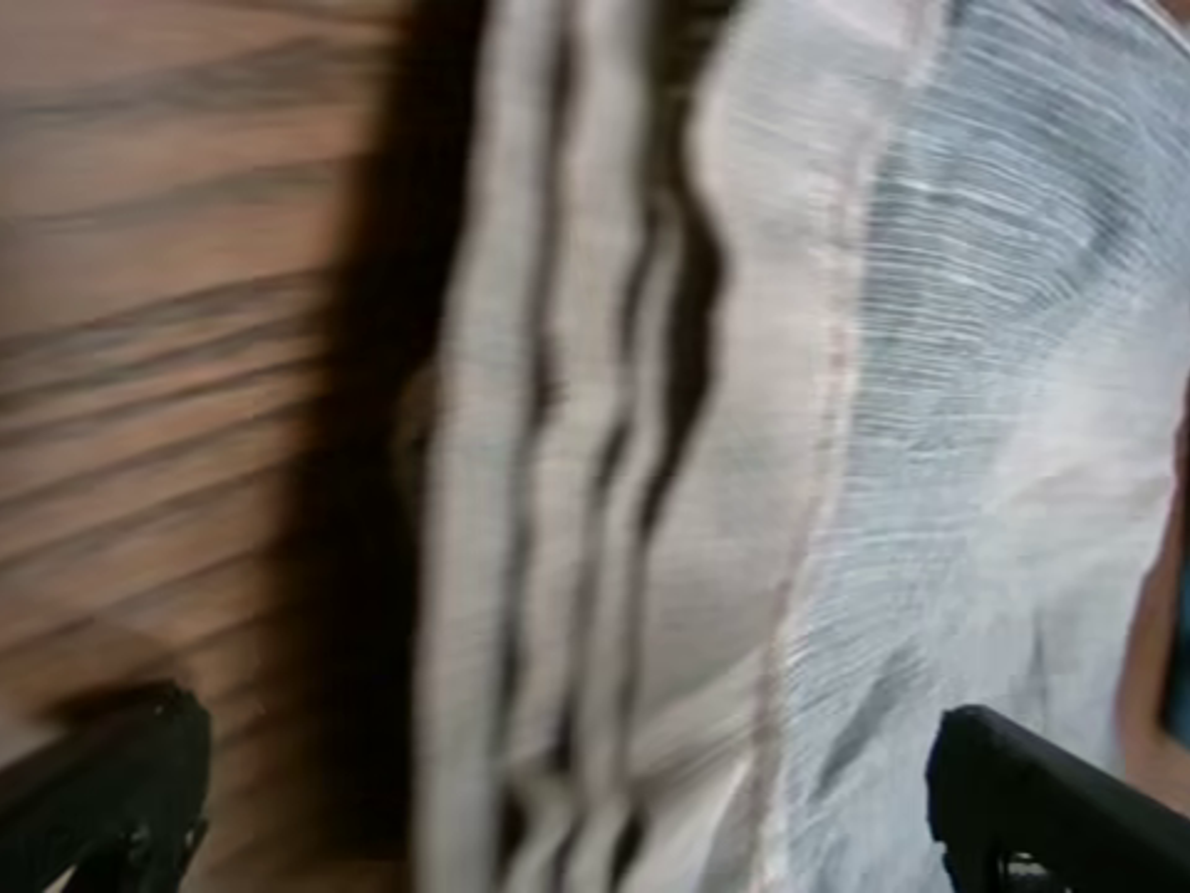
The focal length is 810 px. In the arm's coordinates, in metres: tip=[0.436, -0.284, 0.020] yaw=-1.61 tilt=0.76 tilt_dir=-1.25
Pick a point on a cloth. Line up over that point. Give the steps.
Cloth: pixel (859, 219)
Going straight down, the gripper lands at: (566, 733)
Offset right in the image ≈ 0.037 m
Offset up in the image ≈ 0.060 m
Image right, in the arm's axes = (cos(yaw), sin(yaw)) = (cos(-1.61), sin(-1.61)) = (-0.039, -0.999)
Image up, in the arm's axes = (-sin(yaw), cos(yaw)) = (0.999, -0.039)
Move = offset right * image right + offset up * image up = 0.037 * (-0.039, -0.999) + 0.060 * (0.999, -0.039) = (0.058, -0.039) m
New position = tip + move = (0.436, -0.284) + (0.058, -0.039) = (0.494, -0.323) m
Length of the move = sqrt(0.058^2 + (-0.039)^2) = 0.070 m
Lined up already (within 0.02 m)? 0.070 >= 0.02, so no
